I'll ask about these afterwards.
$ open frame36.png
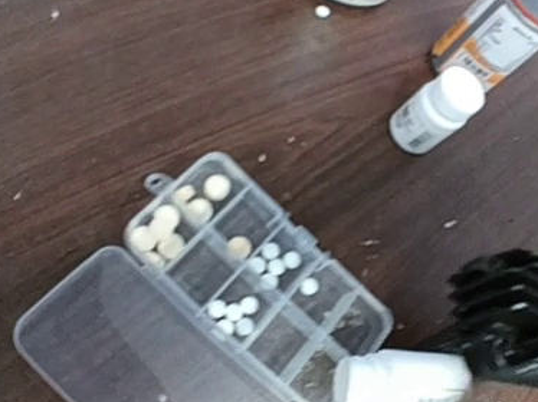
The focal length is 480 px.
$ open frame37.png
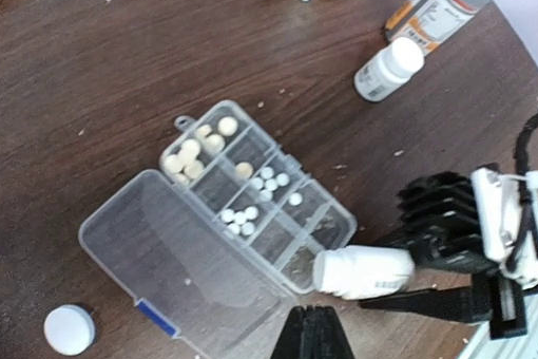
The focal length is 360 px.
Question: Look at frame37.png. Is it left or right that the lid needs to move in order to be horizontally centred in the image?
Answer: right

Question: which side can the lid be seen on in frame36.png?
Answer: left

